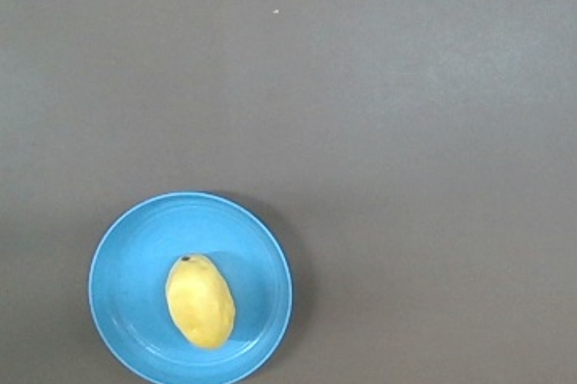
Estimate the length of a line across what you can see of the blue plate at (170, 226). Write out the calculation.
Physical size ≈ 19.6 cm
Opposite edges: (89, 291), (290, 291)
Size in the image = 290 − 89 = 201 px
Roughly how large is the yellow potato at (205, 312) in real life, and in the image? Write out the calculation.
Physical size ≈ 8.9 cm
Opposite edges: (178, 259), (221, 344)
Size in the image = √((221 − 178)² + (344 − 259)²) = 95 px
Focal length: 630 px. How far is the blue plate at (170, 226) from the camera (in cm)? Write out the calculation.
Depth = focal length × physical size / size in the image = 630 × 19.6 / 201 = 61.4 cm
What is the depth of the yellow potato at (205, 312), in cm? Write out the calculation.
Depth = focal length × physical size / size in the image = 630 × 8.9 / 95 = 59.0 cm
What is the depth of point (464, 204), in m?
0.618
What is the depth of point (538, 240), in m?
0.622
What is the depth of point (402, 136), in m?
0.610
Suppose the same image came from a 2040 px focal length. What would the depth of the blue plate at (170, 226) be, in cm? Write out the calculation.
Depth = focal length × physical size / size in the image = 2040 × 19.6 / 201 = 198.9 cm
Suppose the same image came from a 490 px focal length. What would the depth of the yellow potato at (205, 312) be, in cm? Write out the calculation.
Depth = focal length × physical size / size in the image = 490 × 8.9 / 95 = 45.9 cm
